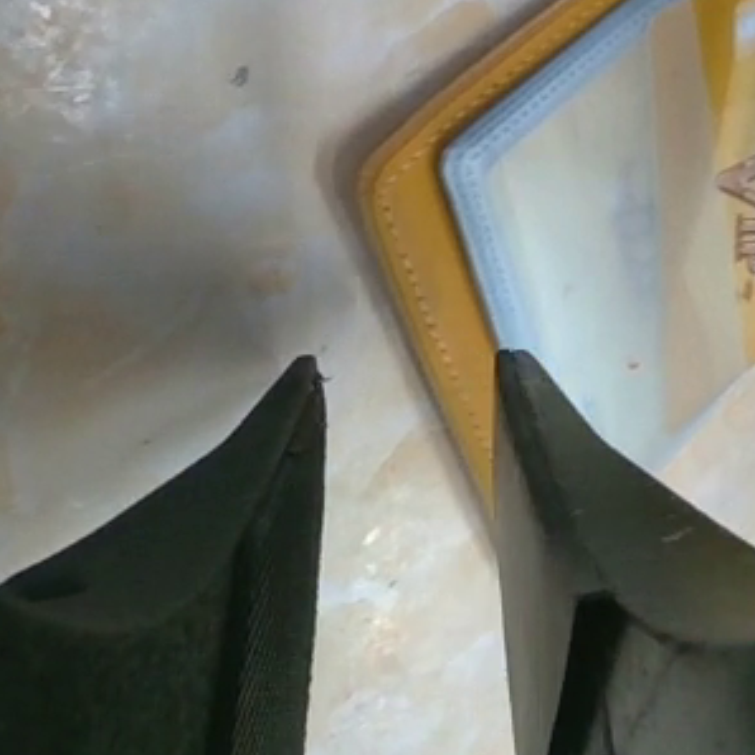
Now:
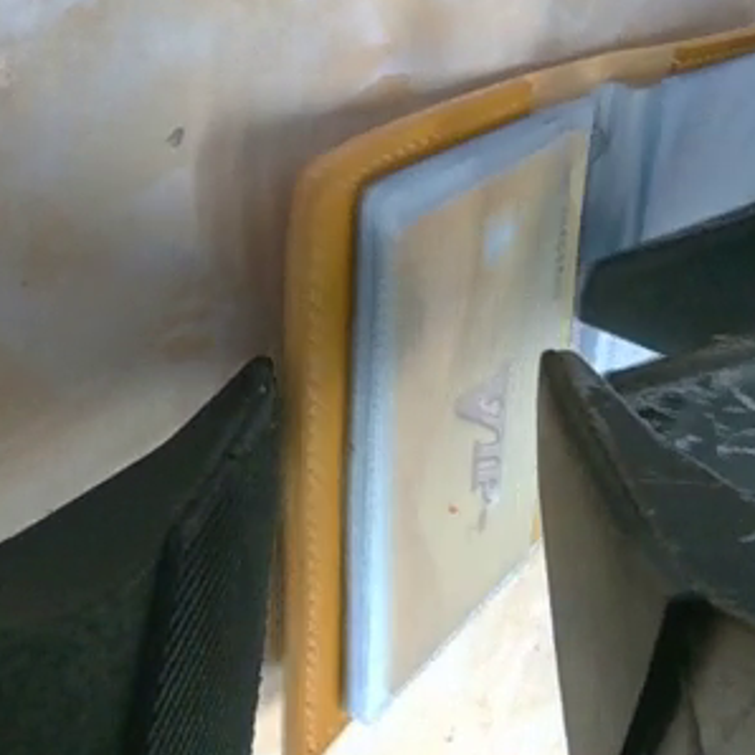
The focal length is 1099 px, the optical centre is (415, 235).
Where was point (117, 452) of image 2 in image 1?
[208, 384]
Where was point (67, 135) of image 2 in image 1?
[129, 80]
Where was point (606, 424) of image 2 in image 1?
on the gripper
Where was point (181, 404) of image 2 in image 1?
[268, 336]
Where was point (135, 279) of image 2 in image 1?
[211, 217]
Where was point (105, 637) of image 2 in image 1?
on the gripper
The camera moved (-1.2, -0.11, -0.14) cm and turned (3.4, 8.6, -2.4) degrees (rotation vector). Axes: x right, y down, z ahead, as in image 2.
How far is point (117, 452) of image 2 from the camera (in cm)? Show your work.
Same point in image 1: (208, 384)
Lens distortion: small
With the camera's turn undone = (208, 384) rotated by (-3.4, -8.6, 2.4) degrees = (20, 446)
Shift in x = 20 − 117 = -97 px
Pixels from centre = 20 − 415 = -395 px
Depth = (focal length × move right − pixels from centre × move ahead) / shift = (1099 × (-1.2) − (-395) × (-0.14)) / (-97) = (-1318.8 − 55.3) / (-97) = -1374.1 / (-97) = 14.2 cm
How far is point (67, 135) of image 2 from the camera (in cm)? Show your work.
Same point in image 1: (129, 80)
Lens distortion: small
With the camera's turn undone = (129, 80) rotated by (-3.4, -8.6, 2.4) degrees = (-47, 124)
Shift in x = -47 − 67 = -114 px
Pixels from centre = -47 − 415 = -462 px
Depth = (focal length × move right − pixels from centre × move ahead) / shift = (1099 × (-1.2) − (-462) × (-0.14)) / (-114) = (-1318.8 − 64.68) / (-114) = -1383.48 / (-114) = 12.1 cm
